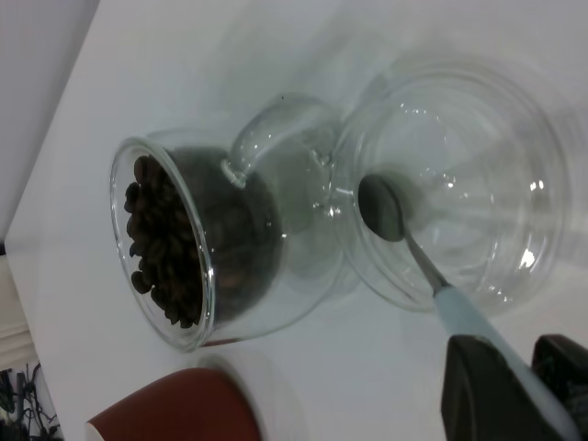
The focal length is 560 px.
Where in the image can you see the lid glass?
(495, 185)

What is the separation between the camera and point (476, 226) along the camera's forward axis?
7.55 inches

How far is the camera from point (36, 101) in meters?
0.52

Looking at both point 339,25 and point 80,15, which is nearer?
point 339,25

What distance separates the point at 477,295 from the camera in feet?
0.65

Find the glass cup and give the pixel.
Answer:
(197,248)

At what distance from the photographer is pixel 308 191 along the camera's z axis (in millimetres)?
234

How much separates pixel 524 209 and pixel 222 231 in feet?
0.32

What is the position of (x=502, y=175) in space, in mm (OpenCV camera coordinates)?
(68, -16, 181)

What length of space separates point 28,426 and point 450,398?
4.838 feet

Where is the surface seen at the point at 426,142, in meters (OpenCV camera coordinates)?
(0.049, -0.030, 0.200)

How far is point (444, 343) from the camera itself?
21.5 centimetres

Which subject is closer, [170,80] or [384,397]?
[384,397]

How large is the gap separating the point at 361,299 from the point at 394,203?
0.167ft

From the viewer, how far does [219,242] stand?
185 millimetres

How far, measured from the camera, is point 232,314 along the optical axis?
0.658 ft

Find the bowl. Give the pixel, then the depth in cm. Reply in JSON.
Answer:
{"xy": [469, 197], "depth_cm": 19.2}

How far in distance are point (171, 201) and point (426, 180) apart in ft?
0.31

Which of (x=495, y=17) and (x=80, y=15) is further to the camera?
(x=80, y=15)

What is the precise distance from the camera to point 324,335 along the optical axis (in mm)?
271
